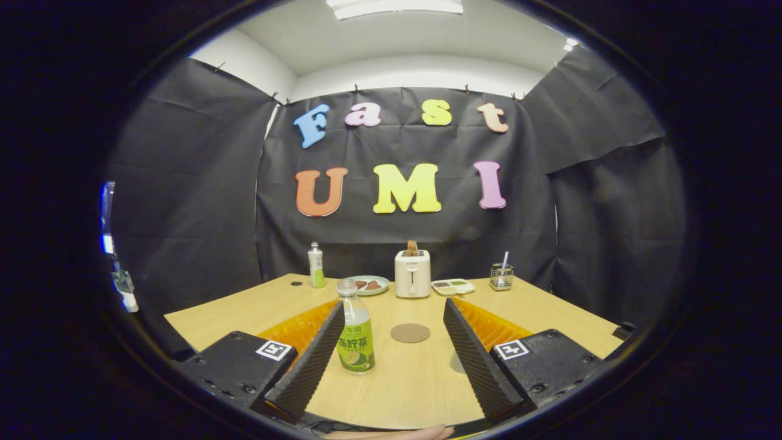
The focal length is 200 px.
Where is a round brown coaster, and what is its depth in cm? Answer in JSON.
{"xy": [410, 333], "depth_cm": 39.5}
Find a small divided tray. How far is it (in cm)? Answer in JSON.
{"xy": [452, 287], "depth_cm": 70.8}
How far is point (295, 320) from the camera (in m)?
0.102
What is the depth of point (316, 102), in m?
1.063
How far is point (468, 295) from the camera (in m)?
0.640
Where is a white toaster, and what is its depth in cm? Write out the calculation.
Location: (412, 274)
Edge pixels: (394, 274), (430, 274)
Apparent size = 430 - 394 = 36 px
Actual size ≈ 12.3 cm
Distance from the camera = focal length * actual size / apparent size = 200 * 12.3 / 36 = 68.3 cm
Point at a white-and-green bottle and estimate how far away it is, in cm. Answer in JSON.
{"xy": [316, 265], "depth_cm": 74.1}
